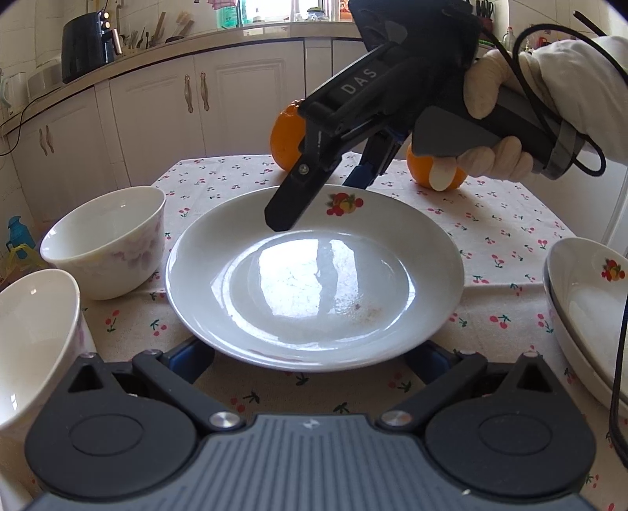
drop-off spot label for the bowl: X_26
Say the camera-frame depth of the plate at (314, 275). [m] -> 0.190 m
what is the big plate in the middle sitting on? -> the big plate is on the table, which is covered with a patterned cloth.
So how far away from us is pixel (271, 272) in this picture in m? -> 0.191 m
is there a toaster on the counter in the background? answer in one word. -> yes
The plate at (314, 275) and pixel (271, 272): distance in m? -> 0.028 m
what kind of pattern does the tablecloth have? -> small red cherries or flowers
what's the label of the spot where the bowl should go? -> the bowl should go to the spot labelled X_26.
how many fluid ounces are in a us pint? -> 16 fluid ounces
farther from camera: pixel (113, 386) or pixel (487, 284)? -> Pixel (487, 284)
